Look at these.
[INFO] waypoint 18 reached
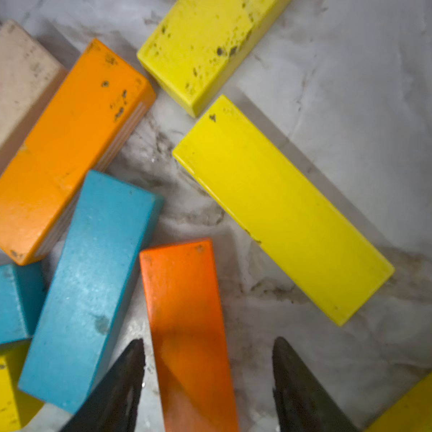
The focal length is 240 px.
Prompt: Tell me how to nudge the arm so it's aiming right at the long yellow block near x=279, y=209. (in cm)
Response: 2.6 to the right / 4.9 up

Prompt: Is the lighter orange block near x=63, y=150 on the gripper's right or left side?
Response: left

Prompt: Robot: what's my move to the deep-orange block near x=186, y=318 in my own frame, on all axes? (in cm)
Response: 0.9 to the left / 1.4 up / 0.3 forward

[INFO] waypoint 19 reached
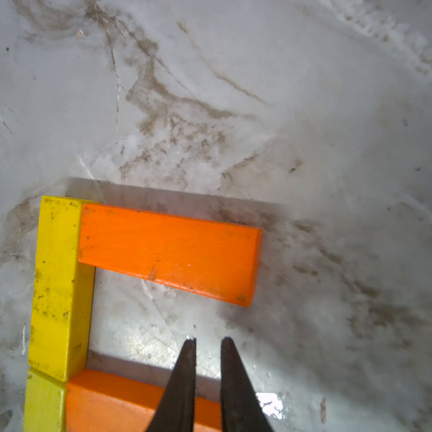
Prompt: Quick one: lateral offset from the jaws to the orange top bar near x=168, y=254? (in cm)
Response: 1.9 to the left

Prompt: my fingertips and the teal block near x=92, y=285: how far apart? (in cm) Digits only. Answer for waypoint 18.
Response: 5.2

